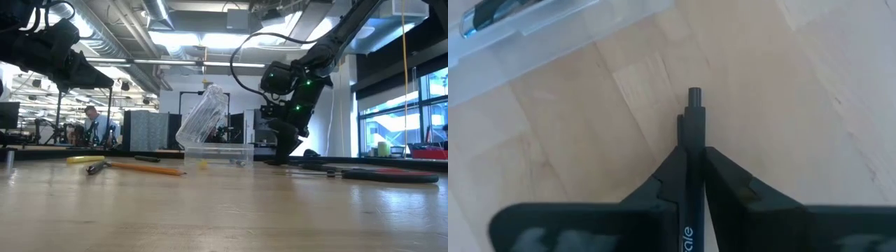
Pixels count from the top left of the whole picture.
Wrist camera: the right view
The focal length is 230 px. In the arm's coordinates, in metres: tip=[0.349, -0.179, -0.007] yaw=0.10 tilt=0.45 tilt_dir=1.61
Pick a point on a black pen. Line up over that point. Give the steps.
Black pen: pixel (693, 140)
Going straight down, the gripper lands at: (694, 165)
Offset right in the image: about -0.002 m
Offset up in the image: about 0.011 m
Image right, in the arm's axes = (cos(yaw), sin(yaw)) = (cos(0.10), sin(0.10)) = (0.995, 0.100)
Image up, in the arm's axes = (-sin(yaw), cos(yaw)) = (-0.100, 0.995)
Move = offset right * image right + offset up * image up = -0.002 * (0.995, 0.100) + 0.011 * (-0.100, 0.995) = (-0.003, 0.011) m
Target = tip + move = (0.349, -0.179) + (-0.003, 0.011) = (0.346, -0.168) m
Length of the move = sqrt((-0.003)^2 + 0.011^2) = 0.011 m
Lined up before the move (within 0.02 m)? 0.011 < 0.02, so yes
